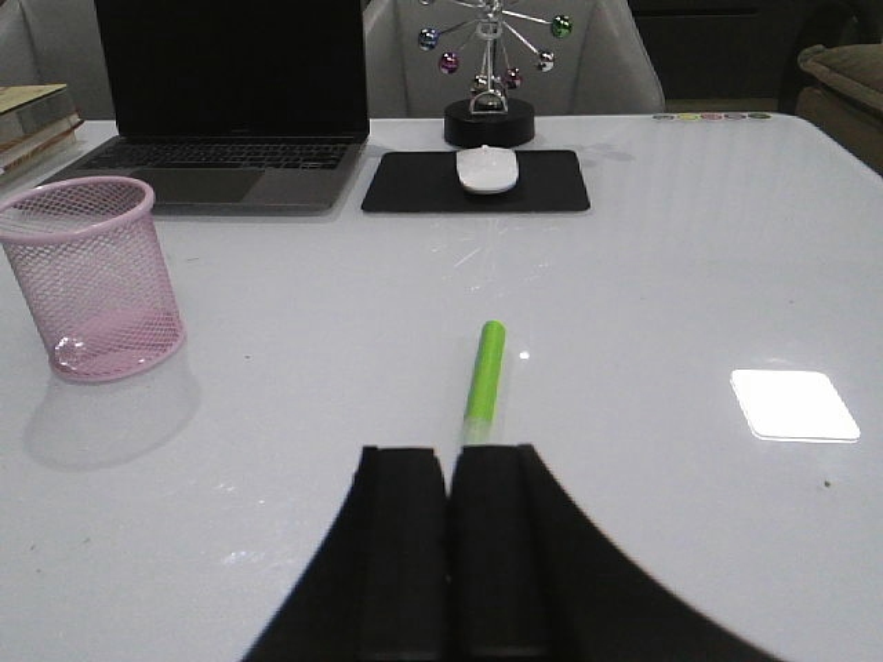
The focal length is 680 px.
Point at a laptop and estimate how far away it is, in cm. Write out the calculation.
Pixel: (226, 97)
Opposite edges: (113, 106), (366, 106)
Size in the image = 366 - 113 = 253 px
Actual size ≈ 29.5 cm
Depth = focal length × actual size / size in the image = 680 × 29.5 / 253 = 79.3 cm
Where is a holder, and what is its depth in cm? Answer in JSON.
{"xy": [94, 277], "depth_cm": 38.1}
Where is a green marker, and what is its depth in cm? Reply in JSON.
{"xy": [483, 378], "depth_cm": 38.0}
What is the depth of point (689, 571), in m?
0.287
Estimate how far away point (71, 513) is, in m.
0.326
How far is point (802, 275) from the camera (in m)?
0.493
